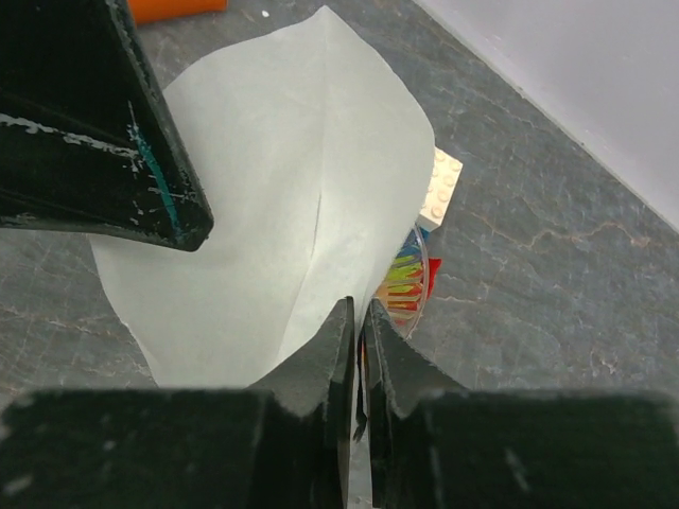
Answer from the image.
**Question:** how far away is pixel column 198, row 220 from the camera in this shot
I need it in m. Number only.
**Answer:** 0.135

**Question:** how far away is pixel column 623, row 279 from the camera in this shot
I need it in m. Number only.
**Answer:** 0.517

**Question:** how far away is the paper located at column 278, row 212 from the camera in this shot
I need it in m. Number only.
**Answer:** 0.151

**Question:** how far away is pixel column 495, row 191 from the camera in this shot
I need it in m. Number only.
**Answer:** 0.489

